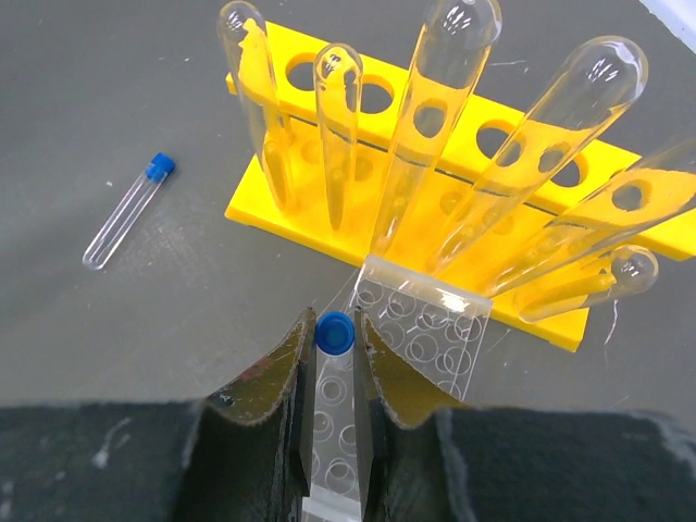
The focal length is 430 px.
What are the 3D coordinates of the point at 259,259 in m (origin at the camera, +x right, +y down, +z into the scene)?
(-0.056, -0.003, 0.270)

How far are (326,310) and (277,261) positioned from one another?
4.4 cm

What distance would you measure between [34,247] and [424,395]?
0.284 meters

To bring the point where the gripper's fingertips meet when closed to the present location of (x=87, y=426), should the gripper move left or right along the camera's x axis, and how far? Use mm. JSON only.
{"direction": "left", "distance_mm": 17}

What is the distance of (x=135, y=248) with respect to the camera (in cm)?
26.8

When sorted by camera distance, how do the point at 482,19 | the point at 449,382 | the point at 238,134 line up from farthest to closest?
1. the point at 238,134
2. the point at 449,382
3. the point at 482,19

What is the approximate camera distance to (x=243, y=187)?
0.268m

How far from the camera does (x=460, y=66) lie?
0.331 feet

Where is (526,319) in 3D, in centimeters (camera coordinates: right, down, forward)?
(10.5, 3.2, 25.0)

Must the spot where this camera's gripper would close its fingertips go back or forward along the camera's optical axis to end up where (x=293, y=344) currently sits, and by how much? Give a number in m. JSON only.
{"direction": "back", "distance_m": 0.038}

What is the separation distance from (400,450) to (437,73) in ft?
0.298

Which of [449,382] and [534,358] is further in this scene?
[534,358]

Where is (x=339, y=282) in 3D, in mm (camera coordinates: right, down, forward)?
(-5, 11, 268)

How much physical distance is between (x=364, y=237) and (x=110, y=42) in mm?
237

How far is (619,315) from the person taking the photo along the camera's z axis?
27.1 cm

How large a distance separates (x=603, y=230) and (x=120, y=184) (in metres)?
0.276

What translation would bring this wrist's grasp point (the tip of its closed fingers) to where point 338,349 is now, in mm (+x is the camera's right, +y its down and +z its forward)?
(1, 7, -13)

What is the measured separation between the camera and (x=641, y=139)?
30.6 centimetres

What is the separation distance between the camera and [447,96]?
0.370 feet

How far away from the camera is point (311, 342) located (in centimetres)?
11.7

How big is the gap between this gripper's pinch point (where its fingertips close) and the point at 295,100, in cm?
10.9

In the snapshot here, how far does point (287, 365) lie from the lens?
3.76 inches

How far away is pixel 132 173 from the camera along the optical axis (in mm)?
281

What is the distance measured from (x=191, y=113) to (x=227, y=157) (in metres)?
0.043

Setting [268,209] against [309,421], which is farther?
[268,209]

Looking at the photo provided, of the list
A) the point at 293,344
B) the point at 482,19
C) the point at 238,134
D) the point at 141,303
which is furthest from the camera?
the point at 238,134

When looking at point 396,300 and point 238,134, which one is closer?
point 396,300
